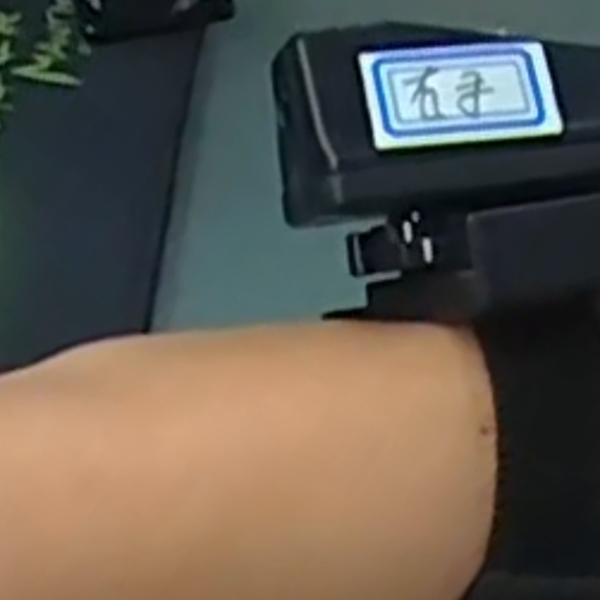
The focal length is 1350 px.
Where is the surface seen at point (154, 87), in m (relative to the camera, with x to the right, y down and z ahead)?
(-0.036, -0.053, 0.341)

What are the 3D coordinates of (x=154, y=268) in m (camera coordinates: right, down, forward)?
(-0.032, -0.007, 0.299)

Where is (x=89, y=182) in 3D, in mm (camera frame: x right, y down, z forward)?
(-49, -27, 319)

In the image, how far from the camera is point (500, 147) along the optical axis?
0.633ft

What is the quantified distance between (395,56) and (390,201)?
0.070 ft

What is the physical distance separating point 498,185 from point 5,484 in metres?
0.08

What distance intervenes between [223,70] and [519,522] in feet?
0.61

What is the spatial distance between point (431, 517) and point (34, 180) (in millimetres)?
166

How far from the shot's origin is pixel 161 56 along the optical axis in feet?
1.15

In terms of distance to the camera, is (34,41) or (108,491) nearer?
(108,491)

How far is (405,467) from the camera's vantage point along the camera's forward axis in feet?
0.61

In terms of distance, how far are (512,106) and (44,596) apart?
9.3cm

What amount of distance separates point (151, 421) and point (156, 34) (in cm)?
19.4

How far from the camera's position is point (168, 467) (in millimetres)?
177

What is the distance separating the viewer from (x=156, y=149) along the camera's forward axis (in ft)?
1.07

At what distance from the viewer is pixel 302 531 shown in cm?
18.2

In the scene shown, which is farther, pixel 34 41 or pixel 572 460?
pixel 34 41

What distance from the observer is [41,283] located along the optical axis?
0.30m

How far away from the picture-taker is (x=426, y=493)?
7.34 inches

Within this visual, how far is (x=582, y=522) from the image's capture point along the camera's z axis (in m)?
0.19
